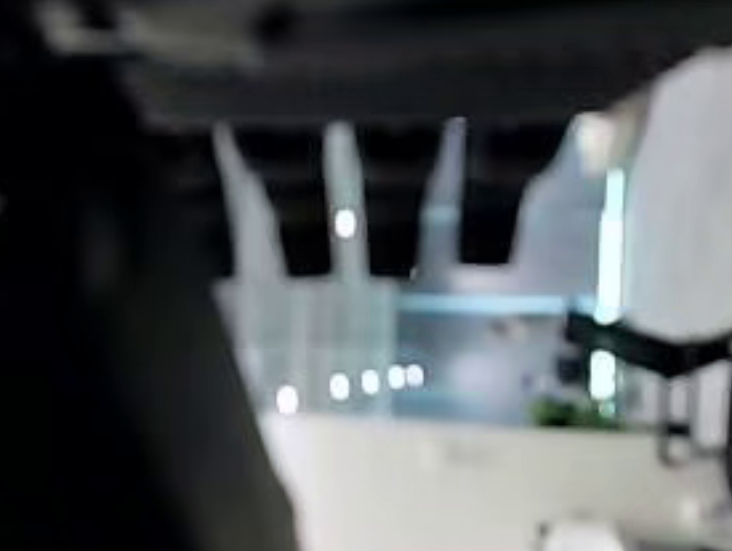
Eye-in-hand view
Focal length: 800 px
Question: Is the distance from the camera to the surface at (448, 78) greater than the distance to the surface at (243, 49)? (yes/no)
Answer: Yes

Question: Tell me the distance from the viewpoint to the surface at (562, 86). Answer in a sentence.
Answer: The camera is separated from the surface at (562, 86) by 9.0 cm.

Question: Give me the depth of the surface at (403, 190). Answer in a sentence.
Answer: The image puts the surface at (403, 190) at a depth of 13.9 cm.

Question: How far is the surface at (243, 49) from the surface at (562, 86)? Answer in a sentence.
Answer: The straight-line distance between the surface at (243, 49) and the surface at (562, 86) is 4.6 cm.

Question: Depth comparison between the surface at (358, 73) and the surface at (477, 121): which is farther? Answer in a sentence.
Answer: Of the surface at (358, 73) and the surface at (477, 121), the one sitting further away is the surface at (477, 121).

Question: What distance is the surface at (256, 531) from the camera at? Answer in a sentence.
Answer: The estimated depth of the surface at (256, 531) from the camera is 6.2 cm.

